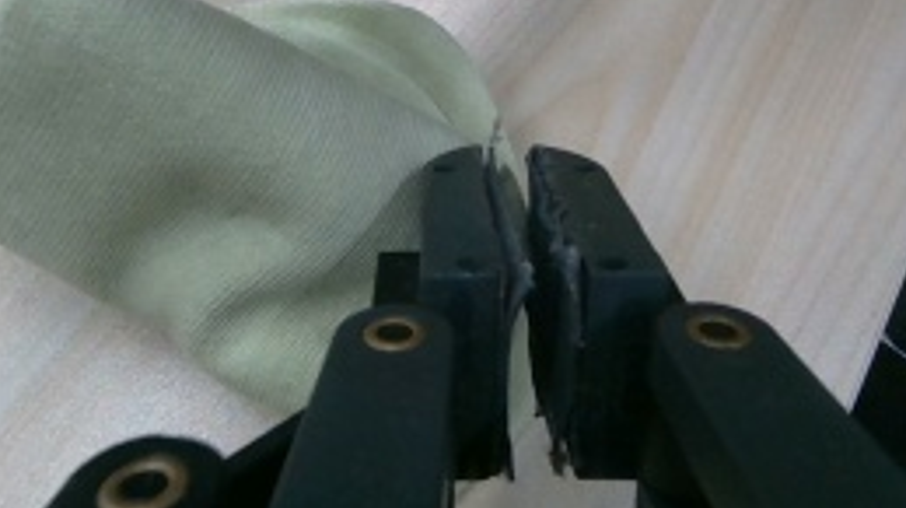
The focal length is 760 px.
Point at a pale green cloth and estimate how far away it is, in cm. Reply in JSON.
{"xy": [187, 148], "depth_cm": 10.9}
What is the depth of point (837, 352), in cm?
12.6
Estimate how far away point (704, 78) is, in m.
0.148
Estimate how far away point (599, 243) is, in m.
0.077
